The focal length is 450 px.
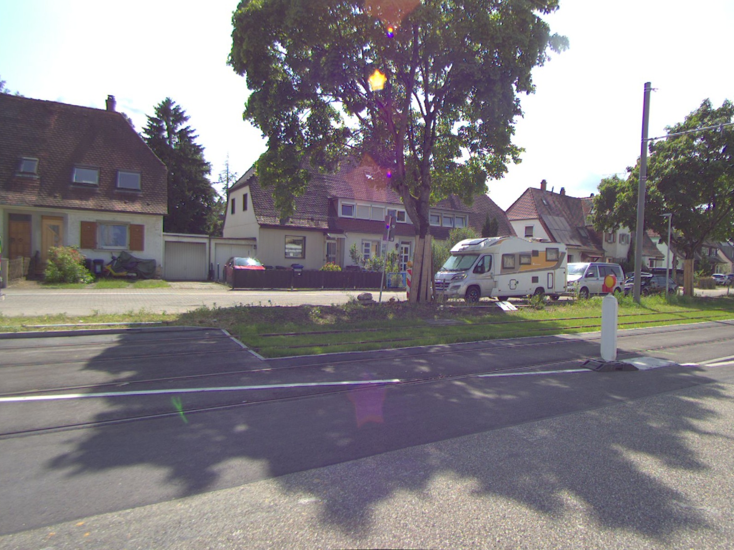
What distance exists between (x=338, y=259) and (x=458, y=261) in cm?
1315

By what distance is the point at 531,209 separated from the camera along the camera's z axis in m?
44.5

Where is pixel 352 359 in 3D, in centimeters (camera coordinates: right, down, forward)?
(-24, 135, 753)

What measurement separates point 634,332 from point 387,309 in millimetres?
6693

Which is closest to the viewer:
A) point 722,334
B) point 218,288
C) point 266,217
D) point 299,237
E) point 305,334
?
point 305,334

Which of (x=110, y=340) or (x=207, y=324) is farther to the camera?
(x=207, y=324)

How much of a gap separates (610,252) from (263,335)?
48.7 metres

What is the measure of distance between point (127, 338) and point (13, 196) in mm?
19042

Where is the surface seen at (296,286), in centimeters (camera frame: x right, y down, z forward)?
(-358, 55, 2311)

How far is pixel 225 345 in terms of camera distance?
27.4 feet

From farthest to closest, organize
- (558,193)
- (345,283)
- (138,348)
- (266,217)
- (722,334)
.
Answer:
(558,193) > (266,217) > (345,283) > (722,334) > (138,348)

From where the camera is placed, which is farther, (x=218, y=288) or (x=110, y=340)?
(x=218, y=288)

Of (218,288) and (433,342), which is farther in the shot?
(218,288)

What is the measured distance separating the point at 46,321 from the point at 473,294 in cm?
1379

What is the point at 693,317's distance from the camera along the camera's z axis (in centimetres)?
1554

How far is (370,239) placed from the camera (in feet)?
105

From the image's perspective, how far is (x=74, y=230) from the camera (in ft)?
77.5

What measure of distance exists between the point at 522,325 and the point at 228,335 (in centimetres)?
768

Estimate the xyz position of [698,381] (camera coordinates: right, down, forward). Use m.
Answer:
(4.91, 1.51, 6.46)

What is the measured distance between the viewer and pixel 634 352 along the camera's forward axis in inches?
334

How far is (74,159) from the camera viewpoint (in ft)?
82.1

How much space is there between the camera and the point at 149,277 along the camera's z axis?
75.8 feet

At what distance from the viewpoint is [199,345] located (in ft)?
27.2
